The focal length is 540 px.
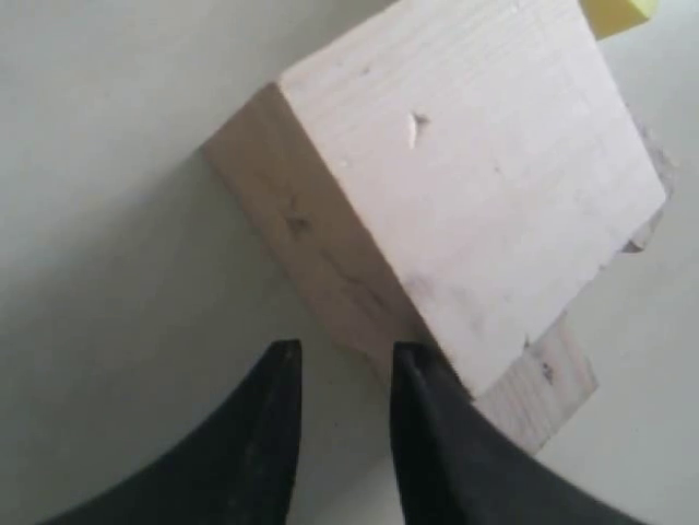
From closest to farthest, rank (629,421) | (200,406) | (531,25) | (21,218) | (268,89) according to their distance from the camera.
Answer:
(268,89) < (531,25) < (21,218) < (200,406) < (629,421)

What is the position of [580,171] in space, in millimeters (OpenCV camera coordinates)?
(57, -16, 132)

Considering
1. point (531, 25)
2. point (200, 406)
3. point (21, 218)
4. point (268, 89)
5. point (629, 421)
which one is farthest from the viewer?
point (629, 421)

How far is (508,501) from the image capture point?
0.06 meters

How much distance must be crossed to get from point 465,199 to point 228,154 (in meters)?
0.07

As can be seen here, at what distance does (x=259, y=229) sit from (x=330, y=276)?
1.60 inches

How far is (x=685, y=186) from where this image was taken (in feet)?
0.89

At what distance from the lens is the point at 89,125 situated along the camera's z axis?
15.9 centimetres

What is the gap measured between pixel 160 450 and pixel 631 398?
0.21 meters

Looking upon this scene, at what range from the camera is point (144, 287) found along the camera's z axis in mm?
165

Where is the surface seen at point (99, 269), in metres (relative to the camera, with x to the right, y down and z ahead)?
(-0.073, 0.010, 0.160)

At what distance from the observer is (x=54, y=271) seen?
0.15m

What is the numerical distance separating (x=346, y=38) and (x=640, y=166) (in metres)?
0.09

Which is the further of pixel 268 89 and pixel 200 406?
pixel 200 406

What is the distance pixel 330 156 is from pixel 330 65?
0.058 ft

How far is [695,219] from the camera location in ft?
0.90

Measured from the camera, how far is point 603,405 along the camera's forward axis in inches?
9.75

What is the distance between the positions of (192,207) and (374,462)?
11.3 centimetres

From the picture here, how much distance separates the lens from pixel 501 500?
6.4 centimetres

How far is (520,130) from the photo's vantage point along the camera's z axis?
0.406 ft

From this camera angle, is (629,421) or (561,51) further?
(629,421)

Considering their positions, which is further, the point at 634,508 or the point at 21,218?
the point at 634,508

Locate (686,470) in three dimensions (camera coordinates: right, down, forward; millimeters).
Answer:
(171, 117, 272)
